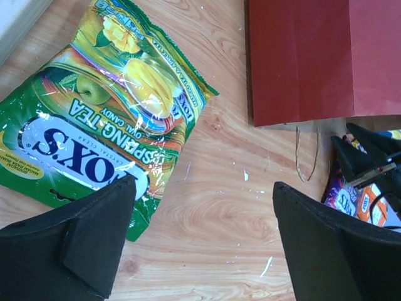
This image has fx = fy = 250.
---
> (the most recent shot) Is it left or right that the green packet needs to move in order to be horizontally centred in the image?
right
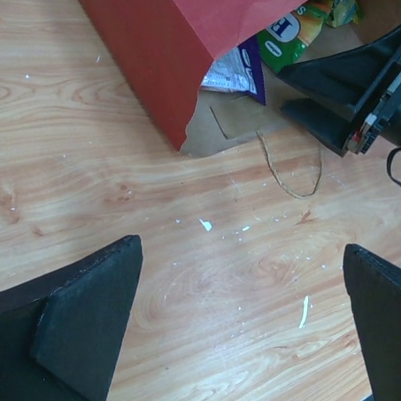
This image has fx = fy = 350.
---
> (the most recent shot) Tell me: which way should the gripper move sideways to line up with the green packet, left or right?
right
